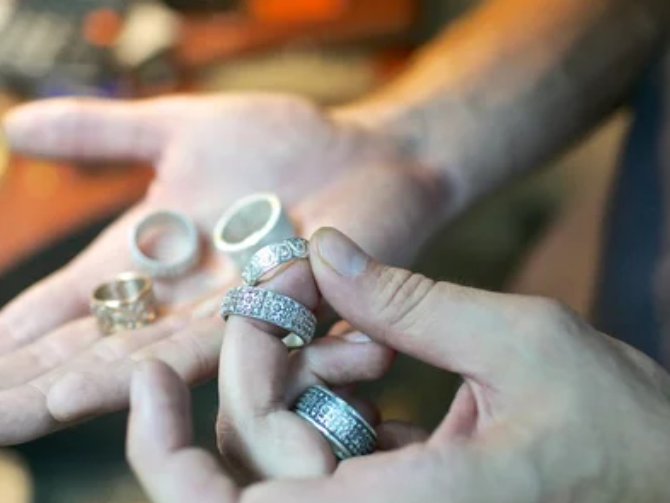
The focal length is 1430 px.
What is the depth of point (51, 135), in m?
0.440
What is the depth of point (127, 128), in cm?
44.3
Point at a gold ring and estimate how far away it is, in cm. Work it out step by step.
Position in the image: (125, 302)
Edges: (94, 316), (152, 290)
Apparent size = sqrt((152 - 94)^2 + (316 - 290)^2) = 64 px
Actual size: about 1.8 cm
Depth = focal length * actual size / apparent size = 1430 * 1.8 / 64 = 40.2 cm
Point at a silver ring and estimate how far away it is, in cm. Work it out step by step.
Position in the image: (271, 312)
Edges: (225, 294), (316, 329)
Apparent size = sqrt((316 - 225)^2 + (329 - 294)^2) = 97 px
Actual size: about 2.4 cm
Depth = focal length * actual size / apparent size = 1430 * 2.4 / 97 = 35.4 cm
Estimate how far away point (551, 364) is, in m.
0.331
